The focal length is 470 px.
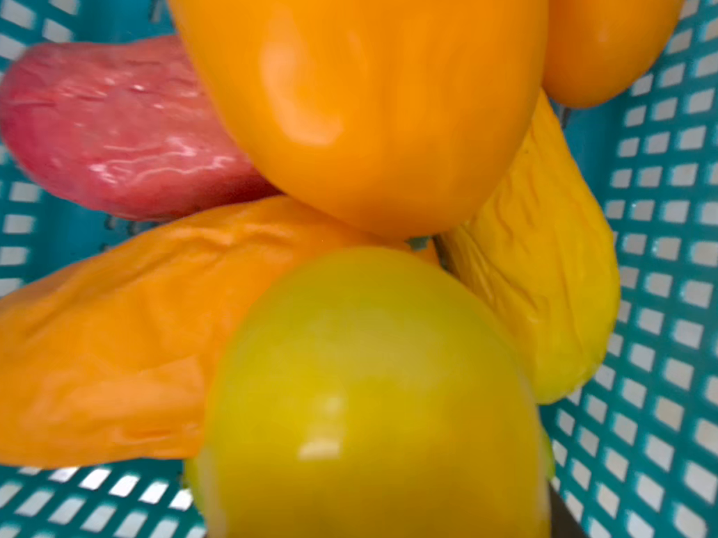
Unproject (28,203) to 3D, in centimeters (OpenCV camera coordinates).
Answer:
(-11.2, -2.2, 17.3)

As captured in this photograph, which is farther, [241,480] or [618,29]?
[618,29]

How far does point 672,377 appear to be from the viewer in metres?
0.117

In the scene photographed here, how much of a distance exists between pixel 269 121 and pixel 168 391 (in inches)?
2.53

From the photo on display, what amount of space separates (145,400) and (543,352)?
0.097m

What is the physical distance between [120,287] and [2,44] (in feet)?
0.317

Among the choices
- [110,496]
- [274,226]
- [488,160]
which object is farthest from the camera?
[110,496]

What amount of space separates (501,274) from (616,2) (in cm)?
7.3

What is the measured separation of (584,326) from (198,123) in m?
0.114

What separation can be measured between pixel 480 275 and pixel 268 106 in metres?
0.072

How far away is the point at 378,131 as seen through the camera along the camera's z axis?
72mm

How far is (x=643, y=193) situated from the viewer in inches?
5.32

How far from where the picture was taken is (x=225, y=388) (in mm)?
70

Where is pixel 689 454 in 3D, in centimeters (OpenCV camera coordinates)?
(8.2, 4.3, 10.9)

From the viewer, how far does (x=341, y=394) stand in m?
0.062

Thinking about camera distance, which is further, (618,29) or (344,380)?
(618,29)

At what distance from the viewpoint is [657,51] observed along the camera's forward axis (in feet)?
0.407

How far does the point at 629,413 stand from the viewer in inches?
5.11

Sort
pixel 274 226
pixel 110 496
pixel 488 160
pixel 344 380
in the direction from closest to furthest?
pixel 344 380
pixel 488 160
pixel 274 226
pixel 110 496

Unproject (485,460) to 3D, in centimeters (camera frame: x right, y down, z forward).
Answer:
(1.7, 2.4, 6.3)

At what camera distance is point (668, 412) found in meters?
0.117

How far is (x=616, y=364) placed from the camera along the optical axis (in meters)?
0.137

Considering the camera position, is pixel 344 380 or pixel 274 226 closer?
pixel 344 380
